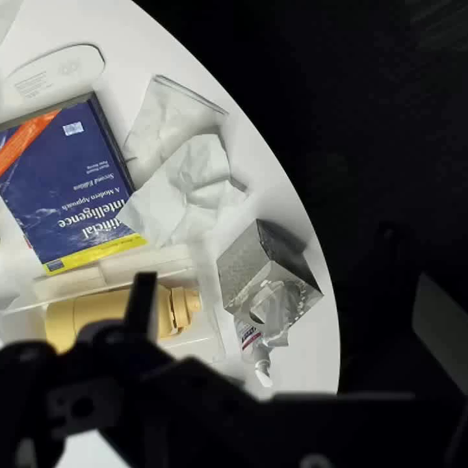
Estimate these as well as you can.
- Which way should the camera pan to bring the blue book to the middle of the frame: left or right?
- Left
- If this photo were printed and then turned round through a full circle, which side would the blue book be on, right or left?
- Left
